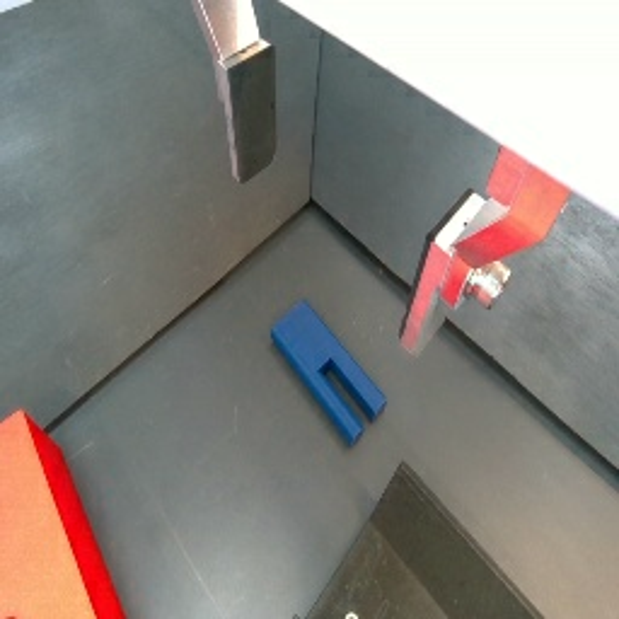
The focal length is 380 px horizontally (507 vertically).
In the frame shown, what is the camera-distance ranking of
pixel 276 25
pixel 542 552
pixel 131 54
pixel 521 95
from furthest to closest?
pixel 276 25
pixel 131 54
pixel 542 552
pixel 521 95

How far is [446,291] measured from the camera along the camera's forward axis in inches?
4.40

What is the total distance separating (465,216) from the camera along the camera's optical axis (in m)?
0.110

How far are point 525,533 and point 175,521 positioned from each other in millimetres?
247

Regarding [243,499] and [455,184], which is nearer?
[243,499]

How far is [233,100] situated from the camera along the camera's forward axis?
13.2 centimetres

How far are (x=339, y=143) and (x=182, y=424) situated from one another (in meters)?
0.256

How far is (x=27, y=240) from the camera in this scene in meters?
0.279

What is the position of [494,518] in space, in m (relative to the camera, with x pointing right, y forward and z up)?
(0.137, 0.268, -0.111)

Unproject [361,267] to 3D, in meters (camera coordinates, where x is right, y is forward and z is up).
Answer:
(0.059, 0.376, 0.033)

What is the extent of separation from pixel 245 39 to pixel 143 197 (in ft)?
0.736

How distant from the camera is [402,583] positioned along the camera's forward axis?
243 millimetres

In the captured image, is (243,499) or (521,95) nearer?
(521,95)

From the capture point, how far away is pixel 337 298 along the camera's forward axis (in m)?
0.358

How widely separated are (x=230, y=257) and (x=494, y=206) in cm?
28.9

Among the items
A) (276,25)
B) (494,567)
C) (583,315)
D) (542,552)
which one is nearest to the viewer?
(494,567)

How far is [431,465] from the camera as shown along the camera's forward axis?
0.937 feet

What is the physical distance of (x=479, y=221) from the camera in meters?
0.101

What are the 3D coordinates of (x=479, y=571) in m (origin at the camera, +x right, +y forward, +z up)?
(0.106, 0.223, -0.116)

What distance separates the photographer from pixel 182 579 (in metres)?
0.250

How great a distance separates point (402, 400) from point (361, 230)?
0.445 ft

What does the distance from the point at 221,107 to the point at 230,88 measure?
242 millimetres

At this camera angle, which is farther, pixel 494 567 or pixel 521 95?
pixel 494 567
